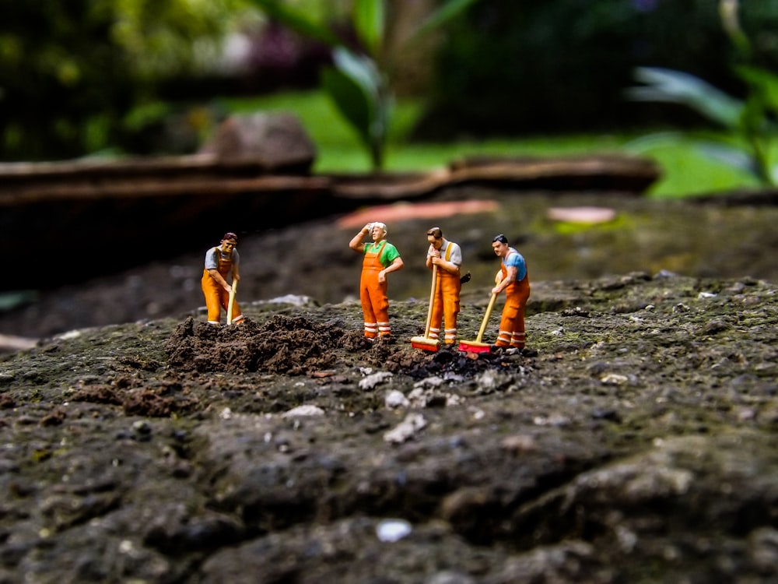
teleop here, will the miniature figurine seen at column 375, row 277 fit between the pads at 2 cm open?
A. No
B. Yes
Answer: B
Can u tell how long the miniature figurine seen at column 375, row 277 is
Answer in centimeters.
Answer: 2.1 cm.
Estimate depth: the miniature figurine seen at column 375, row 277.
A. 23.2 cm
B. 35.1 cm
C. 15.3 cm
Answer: A
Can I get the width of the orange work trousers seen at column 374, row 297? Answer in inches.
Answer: 0.2 in.
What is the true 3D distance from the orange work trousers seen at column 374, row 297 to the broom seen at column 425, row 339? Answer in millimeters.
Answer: 13 mm.
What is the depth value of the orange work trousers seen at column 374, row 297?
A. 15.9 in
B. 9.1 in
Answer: B
